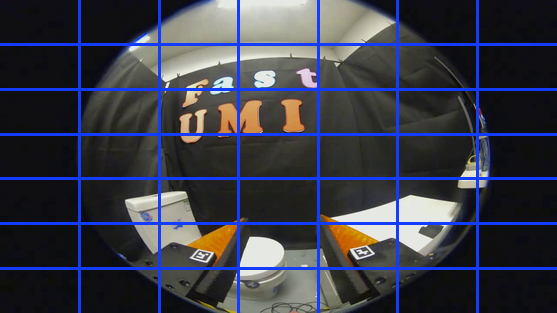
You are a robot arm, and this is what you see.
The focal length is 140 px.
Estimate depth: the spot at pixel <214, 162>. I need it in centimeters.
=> 117.6
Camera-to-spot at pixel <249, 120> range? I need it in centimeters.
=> 115.5
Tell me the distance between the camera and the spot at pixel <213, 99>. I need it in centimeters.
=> 115.1
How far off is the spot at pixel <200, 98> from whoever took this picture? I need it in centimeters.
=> 115.1
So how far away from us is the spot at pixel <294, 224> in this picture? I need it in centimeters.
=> 117.1
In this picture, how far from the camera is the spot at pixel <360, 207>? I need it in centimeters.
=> 111.7
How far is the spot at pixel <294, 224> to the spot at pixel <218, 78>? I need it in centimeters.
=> 189.2
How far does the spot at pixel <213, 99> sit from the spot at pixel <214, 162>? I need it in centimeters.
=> 72.4
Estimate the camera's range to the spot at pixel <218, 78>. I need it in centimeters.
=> 114.9
